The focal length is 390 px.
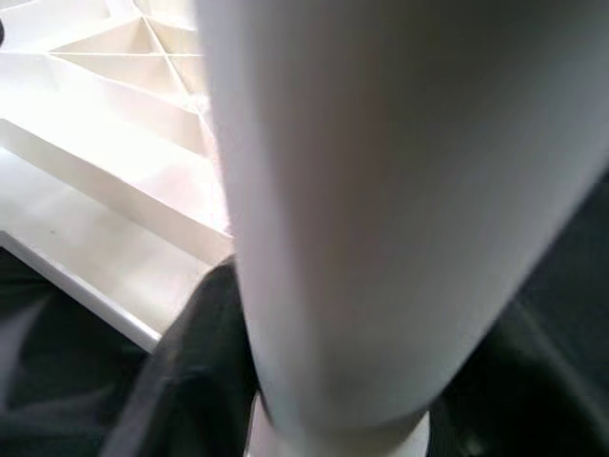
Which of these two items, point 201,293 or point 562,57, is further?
point 201,293

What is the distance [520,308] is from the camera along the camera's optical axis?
2.46 inches

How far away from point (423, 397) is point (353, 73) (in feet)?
0.166

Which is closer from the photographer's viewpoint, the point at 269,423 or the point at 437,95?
the point at 437,95

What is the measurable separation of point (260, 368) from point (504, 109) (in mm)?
51

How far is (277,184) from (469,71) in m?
0.025

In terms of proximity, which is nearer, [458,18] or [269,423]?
[458,18]

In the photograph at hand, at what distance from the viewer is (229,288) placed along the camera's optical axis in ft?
0.212

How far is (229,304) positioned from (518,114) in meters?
0.048

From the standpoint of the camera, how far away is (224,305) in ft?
0.204

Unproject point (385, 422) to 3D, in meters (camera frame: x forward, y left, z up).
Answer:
(0.062, -0.013, -0.032)

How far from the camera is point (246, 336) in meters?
0.062

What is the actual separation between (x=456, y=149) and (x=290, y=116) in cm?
1.9

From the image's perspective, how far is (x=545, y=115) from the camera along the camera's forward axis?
4.1cm

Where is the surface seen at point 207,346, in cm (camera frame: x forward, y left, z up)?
(5.7, 1.4, -1.8)

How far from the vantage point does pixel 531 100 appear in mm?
40

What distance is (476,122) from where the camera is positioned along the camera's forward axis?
0.041 metres

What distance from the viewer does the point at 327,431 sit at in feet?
0.208

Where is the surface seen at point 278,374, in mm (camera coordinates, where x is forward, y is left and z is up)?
(60, 4, -24)

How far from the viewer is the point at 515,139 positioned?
4.2 centimetres

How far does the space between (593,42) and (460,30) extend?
1.3cm
